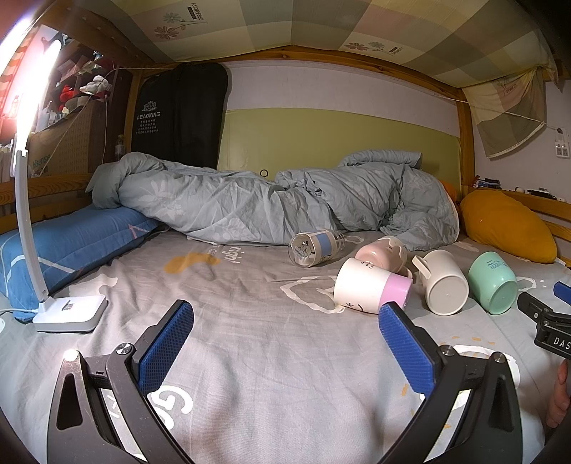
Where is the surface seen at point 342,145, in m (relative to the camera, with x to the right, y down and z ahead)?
(0.292, -0.465, 1.010)

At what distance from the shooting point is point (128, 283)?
12.67 inches

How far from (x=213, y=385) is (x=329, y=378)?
0.362 ft

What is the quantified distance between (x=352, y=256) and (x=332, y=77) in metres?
0.96

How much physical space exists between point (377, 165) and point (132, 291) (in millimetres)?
920

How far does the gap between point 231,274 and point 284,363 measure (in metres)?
0.26

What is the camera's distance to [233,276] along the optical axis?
1.377 feet

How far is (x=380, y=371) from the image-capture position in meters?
0.18

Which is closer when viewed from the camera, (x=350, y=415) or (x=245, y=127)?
(x=350, y=415)

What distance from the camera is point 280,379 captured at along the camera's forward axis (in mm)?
178

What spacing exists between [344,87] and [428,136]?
1.900 feet

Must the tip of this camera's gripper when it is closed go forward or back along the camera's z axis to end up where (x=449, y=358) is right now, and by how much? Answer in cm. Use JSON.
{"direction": "back", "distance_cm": 7.8}

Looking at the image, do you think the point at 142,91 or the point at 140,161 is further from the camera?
the point at 142,91

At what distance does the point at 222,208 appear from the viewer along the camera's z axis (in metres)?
0.59

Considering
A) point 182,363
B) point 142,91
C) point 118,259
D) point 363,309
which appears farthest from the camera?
point 142,91

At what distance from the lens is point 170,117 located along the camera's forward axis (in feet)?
2.82

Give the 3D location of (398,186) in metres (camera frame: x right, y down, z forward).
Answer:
(0.475, -0.216, 0.803)

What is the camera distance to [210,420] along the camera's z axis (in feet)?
0.40

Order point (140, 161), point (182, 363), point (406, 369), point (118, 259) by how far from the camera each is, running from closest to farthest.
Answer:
point (406, 369) → point (182, 363) → point (118, 259) → point (140, 161)

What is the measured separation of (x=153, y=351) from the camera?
64 mm

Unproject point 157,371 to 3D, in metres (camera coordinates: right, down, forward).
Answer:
(-0.049, 0.052, 0.064)

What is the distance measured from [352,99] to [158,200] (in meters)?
1.03

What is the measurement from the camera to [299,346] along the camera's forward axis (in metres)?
0.23

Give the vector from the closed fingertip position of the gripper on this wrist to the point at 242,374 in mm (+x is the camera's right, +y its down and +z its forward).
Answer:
(-39, 96, 50)

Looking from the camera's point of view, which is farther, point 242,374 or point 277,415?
point 242,374

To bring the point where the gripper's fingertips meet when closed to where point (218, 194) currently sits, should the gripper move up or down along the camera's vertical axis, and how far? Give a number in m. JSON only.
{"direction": "up", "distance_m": 0.161}

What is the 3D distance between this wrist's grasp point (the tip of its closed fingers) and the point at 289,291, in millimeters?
247
